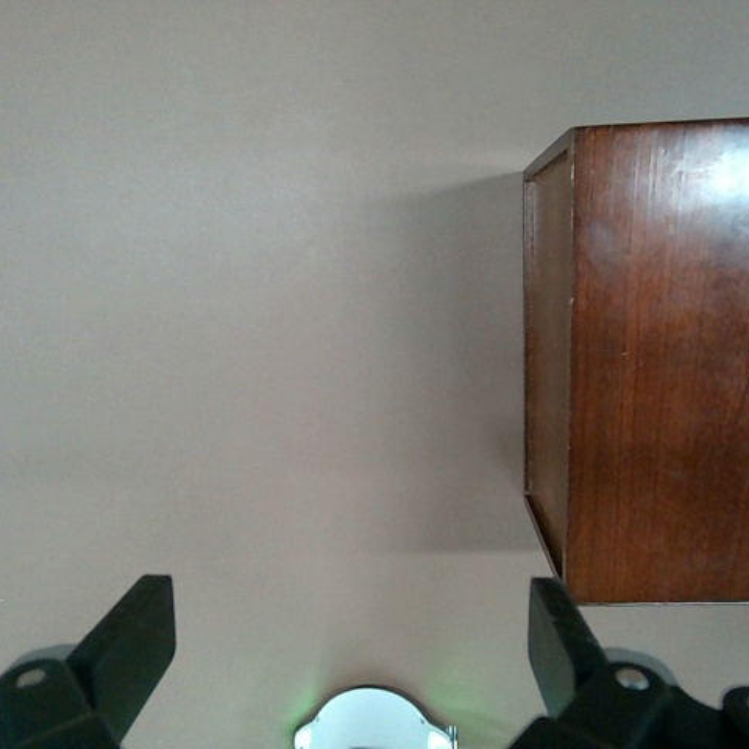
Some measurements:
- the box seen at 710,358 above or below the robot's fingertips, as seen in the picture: above
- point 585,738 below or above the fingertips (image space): below
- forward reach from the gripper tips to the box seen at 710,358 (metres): 0.258
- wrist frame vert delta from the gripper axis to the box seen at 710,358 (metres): up 0.056
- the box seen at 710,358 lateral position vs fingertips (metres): right 0.232
